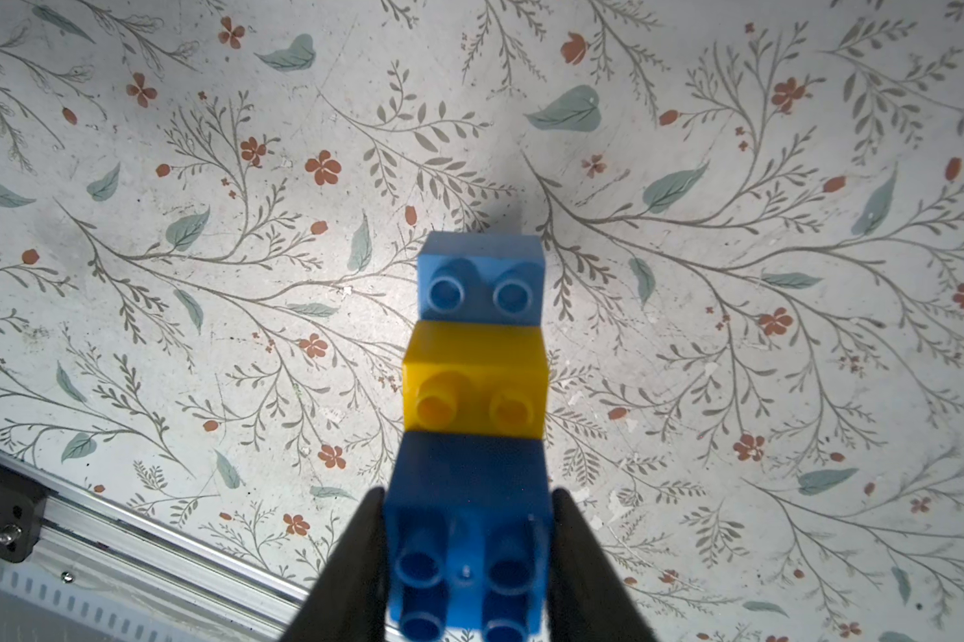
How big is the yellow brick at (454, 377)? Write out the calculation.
Actual size ≈ 3.1 cm
Edges: (402, 375), (548, 383)
Size in pixels = √((548 - 402)² + (383 - 375)²) = 146 px
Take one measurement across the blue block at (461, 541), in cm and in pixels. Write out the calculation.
Actual size ≈ 2.9 cm
Edges: (387, 536), (549, 548)
Size in pixels = √((549 - 387)² + (548 - 536)²) = 162 px
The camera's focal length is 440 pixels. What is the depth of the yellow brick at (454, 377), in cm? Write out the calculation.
Distance from the camera = focal length · actual size / size in pixels = 440 · 3.1 / 146 = 9.3 cm
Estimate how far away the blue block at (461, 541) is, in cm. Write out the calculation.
Distance from the camera = focal length · actual size / size in pixels = 440 · 2.9 / 162 = 7.9 cm
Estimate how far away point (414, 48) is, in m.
0.198
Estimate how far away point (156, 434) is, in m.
0.278
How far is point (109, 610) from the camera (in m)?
0.332
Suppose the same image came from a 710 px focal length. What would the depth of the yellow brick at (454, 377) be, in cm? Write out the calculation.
Distance from the camera = focal length · actual size / size in pixels = 710 · 3.1 / 146 = 15.1 cm
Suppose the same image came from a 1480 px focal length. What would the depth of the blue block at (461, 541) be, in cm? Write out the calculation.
Distance from the camera = focal length · actual size / size in pixels = 1480 · 2.9 / 162 = 26.5 cm
